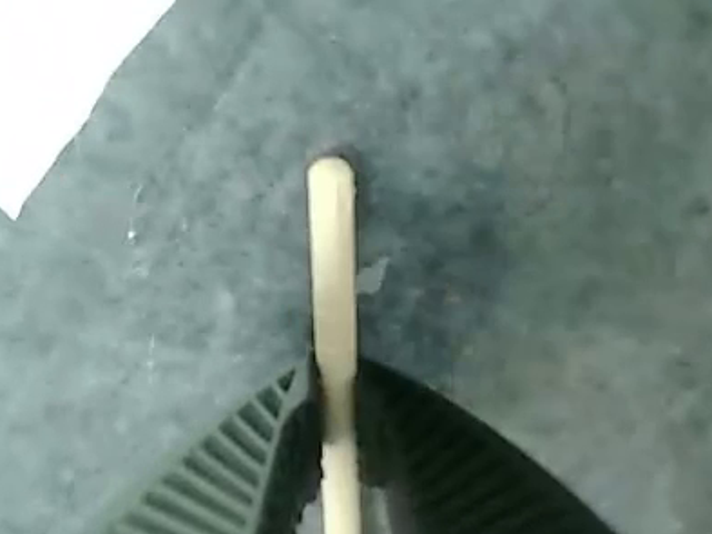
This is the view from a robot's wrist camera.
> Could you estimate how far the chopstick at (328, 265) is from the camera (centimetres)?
11.3
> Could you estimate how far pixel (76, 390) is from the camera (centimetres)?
12.3
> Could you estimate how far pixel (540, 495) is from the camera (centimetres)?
9.5
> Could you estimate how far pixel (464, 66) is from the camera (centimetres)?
10.0
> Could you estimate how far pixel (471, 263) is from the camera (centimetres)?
11.3
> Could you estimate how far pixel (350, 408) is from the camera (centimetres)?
11.9
